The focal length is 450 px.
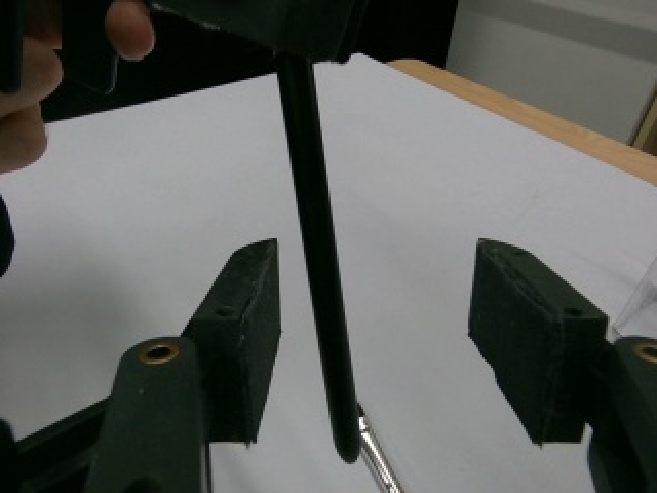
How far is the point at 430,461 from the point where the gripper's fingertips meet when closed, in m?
0.12

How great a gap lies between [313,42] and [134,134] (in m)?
0.40

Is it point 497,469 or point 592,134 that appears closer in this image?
point 497,469

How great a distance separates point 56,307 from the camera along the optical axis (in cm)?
26.3

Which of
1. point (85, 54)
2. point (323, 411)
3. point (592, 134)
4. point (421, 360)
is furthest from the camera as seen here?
point (592, 134)

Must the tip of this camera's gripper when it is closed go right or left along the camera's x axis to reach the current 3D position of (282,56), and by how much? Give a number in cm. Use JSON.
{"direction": "left", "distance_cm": 2.0}

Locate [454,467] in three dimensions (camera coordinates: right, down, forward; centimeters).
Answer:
(5.5, 9.7, 19.3)

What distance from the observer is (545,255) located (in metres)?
0.30

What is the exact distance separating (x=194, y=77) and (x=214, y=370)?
3.831 feet

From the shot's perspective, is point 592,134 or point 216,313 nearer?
point 216,313

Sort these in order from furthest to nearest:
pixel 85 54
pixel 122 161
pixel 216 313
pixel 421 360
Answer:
pixel 122 161, pixel 421 360, pixel 85 54, pixel 216 313

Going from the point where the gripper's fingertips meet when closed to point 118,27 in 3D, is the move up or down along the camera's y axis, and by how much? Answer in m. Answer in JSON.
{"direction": "up", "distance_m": 0.072}

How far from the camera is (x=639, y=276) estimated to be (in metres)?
0.28

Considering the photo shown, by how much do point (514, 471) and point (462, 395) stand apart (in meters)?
0.04

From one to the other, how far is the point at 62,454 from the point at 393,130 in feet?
1.35

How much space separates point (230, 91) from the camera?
50.9 centimetres

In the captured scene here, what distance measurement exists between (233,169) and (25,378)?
215 millimetres

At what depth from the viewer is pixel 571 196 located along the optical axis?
352 mm

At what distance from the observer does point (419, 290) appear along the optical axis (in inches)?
10.77

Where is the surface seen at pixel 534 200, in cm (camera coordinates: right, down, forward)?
(16.3, -3.6, 34.7)

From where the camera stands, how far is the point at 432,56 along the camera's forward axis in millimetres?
1481

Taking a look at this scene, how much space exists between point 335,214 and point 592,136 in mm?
325

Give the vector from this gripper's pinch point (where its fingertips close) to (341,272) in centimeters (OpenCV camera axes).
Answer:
(-0.2, 0.8, 17.4)

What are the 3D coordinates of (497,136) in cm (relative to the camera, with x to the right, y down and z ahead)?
(16.5, -10.7, 42.8)

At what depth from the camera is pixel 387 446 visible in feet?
0.66

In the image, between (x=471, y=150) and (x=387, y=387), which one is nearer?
(x=387, y=387)

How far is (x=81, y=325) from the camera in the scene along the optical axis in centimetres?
25.4
